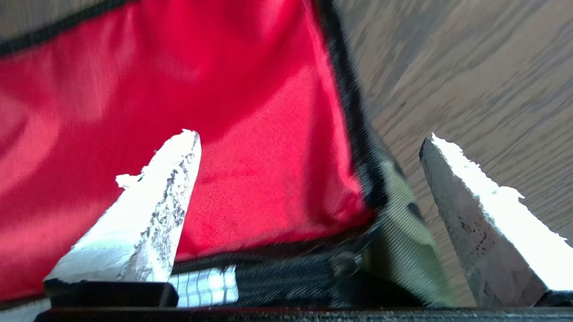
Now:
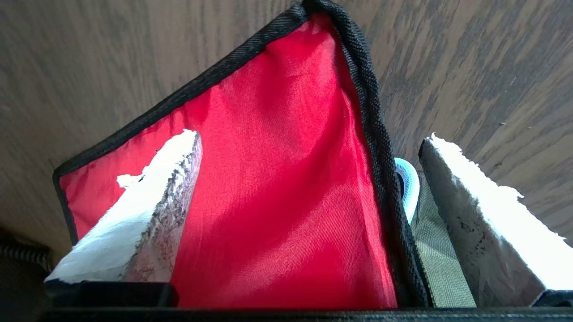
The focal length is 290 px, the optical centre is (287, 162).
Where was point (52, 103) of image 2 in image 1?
out of view
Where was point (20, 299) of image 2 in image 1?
out of view
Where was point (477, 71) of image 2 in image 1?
[396, 15]
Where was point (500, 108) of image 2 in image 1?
[408, 51]
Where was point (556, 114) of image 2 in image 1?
[442, 62]
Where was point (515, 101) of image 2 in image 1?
[418, 47]
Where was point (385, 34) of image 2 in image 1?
out of view
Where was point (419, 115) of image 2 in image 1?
[350, 50]
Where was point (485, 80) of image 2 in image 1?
[400, 25]
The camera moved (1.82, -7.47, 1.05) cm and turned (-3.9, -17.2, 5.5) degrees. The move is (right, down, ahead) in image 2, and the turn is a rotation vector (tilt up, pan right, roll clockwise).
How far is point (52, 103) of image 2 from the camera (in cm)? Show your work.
In image 1: out of view, so can't triangulate
Depth ≈ 24.0 cm
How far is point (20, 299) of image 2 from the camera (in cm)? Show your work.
In image 1: out of view, so can't triangulate
Depth ≈ 47.6 cm
